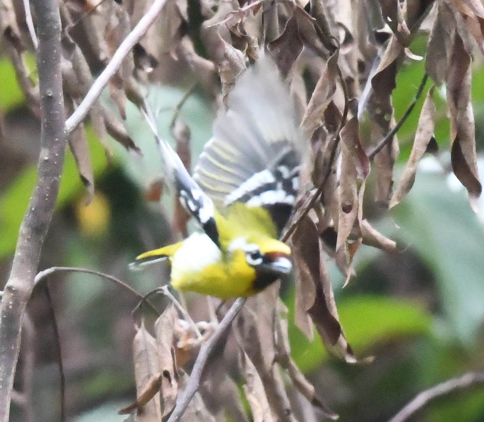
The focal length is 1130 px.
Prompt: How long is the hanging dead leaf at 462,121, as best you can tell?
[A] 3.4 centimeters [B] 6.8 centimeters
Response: B

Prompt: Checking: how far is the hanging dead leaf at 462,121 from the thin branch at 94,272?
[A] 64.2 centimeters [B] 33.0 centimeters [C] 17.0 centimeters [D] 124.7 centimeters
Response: C

